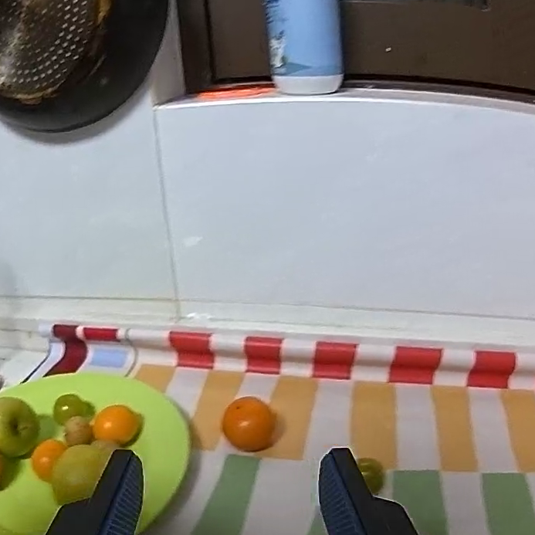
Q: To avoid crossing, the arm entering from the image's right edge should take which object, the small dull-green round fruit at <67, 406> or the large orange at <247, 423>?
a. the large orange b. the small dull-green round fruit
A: a
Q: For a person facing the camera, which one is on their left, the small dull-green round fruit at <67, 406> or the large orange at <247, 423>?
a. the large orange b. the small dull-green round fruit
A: a
